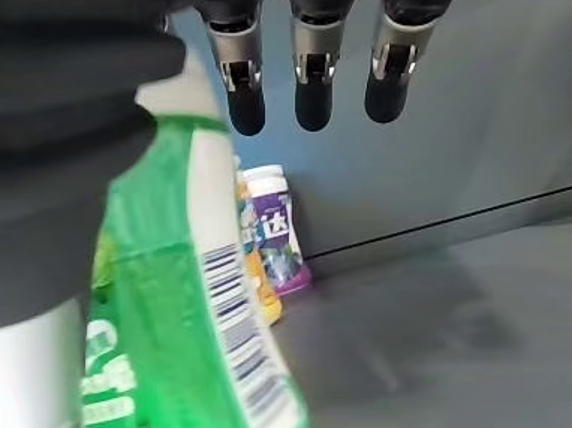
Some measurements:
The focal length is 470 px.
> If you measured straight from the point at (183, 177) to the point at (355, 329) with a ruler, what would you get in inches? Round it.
about 4 inches
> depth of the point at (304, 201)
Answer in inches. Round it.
about 14 inches
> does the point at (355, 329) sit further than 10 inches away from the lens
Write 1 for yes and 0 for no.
0
